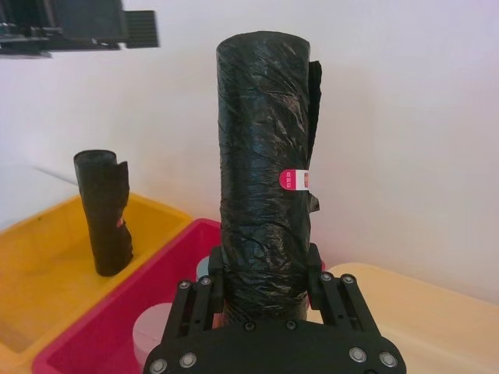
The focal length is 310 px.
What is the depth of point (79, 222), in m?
0.447
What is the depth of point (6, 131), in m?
0.672
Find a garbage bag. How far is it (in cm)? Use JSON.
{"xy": [269, 83], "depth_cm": 13.1}
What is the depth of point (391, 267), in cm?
38.4
